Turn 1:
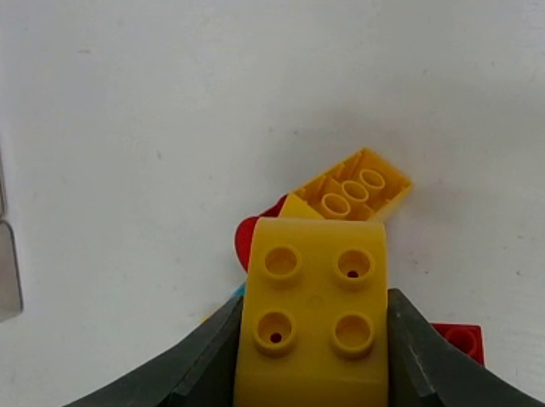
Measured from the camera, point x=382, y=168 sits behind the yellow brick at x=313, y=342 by 16 cm.
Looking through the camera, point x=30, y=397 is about 49 cm away.
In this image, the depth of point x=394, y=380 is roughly 10 cm.
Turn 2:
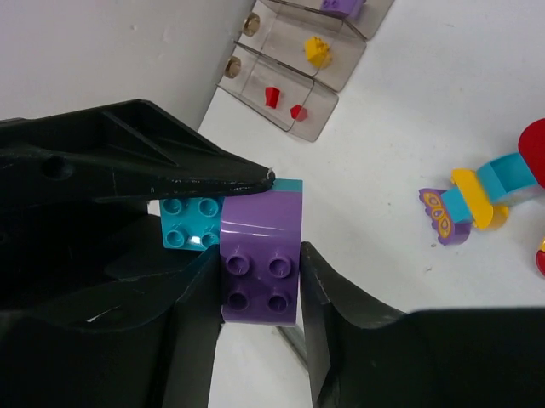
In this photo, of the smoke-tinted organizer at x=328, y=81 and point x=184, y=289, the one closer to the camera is point x=184, y=289.
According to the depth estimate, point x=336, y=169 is 47 cm from the camera.
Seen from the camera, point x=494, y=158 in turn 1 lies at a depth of 25 cm.
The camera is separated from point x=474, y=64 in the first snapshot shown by 25 cm.
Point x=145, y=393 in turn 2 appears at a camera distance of 6 cm.
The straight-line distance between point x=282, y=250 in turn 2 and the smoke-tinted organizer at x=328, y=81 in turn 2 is 42 cm.
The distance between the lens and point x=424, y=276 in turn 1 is 28 cm.
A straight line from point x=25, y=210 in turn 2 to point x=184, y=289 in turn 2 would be 9 cm long.
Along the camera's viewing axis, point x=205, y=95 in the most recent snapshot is 79 cm out.
